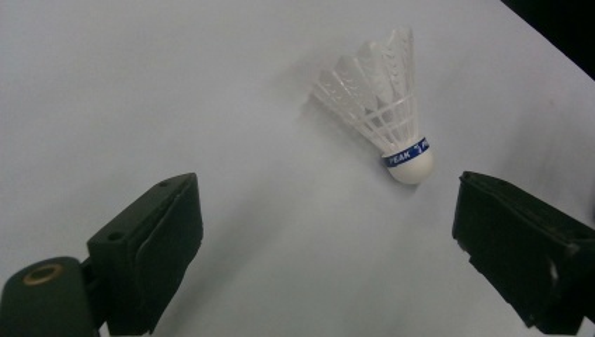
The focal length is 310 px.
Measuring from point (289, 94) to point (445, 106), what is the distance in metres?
0.12

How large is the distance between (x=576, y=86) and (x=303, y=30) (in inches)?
10.77

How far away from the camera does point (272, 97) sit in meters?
0.18

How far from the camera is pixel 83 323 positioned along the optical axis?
5.0 cm

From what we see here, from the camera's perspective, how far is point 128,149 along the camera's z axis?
5.59 inches

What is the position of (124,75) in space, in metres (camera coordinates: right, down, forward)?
(-0.089, -0.048, 0.155)

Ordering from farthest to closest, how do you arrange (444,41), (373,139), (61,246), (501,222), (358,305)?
1. (444,41)
2. (373,139)
3. (358,305)
4. (61,246)
5. (501,222)

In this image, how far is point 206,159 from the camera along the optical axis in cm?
15.2

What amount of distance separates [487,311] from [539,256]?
137 millimetres

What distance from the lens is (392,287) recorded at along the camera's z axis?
0.16m

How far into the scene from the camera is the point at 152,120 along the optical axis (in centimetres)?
15.1

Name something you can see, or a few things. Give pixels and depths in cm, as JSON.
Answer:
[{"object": "shuttlecock", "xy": [383, 117], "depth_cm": 15.7}]

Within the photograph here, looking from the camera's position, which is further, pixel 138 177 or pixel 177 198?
pixel 138 177

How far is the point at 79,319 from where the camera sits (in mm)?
50

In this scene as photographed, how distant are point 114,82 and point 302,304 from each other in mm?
142

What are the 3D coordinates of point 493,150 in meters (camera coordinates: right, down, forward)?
(0.142, -0.013, 0.220)

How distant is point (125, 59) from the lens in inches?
6.24

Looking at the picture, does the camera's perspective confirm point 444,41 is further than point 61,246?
Yes
